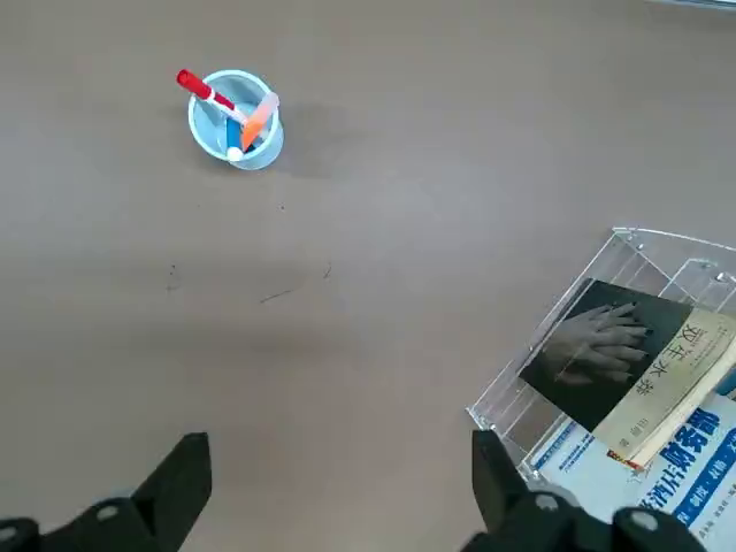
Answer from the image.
Q1. Estimate the distance between the fingertips and the blue-and-white booklet at pixel (679, 461). Reply in plain English.
A1. That's about 39 cm.

Q2. Compute the distance along the gripper's forward axis from the finger tips to the book at pixel (600, 346). Reply in plain English.
A2. The book at pixel (600, 346): 34 cm.

Q3. Align with the book at pixel (600, 346): left or right? Reply in plain English.
A3. Right.

